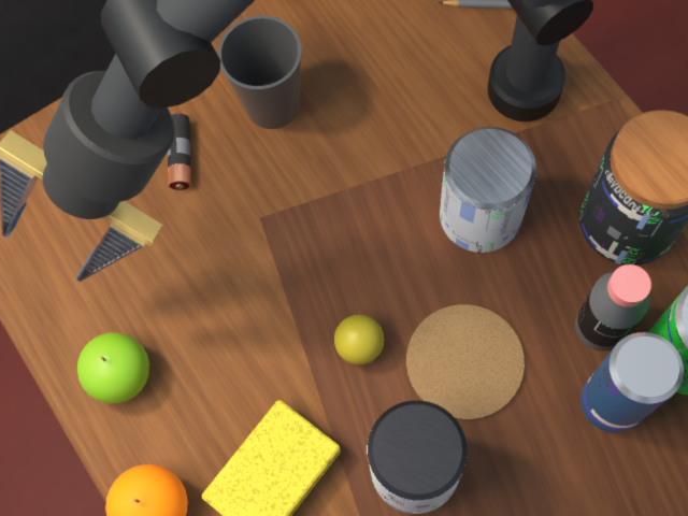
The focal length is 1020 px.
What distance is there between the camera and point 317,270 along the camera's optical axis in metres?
0.92

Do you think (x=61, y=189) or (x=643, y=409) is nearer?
(x=61, y=189)

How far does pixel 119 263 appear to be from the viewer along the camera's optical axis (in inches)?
36.70

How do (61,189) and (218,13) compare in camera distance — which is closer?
(218,13)

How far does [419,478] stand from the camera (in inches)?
29.37

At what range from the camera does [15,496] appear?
167.6cm

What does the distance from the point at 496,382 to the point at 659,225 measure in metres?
0.19

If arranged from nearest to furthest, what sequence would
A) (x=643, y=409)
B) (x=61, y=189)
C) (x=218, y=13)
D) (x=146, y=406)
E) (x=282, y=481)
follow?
(x=218, y=13)
(x=61, y=189)
(x=643, y=409)
(x=282, y=481)
(x=146, y=406)

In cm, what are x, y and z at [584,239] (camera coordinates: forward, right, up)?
(91.7, 21.5, 1.7)

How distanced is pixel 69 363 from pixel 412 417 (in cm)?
32.8

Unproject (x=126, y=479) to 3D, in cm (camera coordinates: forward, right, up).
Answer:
(81.2, -17.4, -17.7)

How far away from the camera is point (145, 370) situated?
33.98 inches

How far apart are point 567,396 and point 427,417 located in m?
0.17

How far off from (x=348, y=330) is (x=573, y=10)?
315 millimetres

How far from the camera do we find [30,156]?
70.9 centimetres

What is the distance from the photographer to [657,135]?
792 millimetres

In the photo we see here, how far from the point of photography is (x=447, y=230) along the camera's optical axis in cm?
90.8
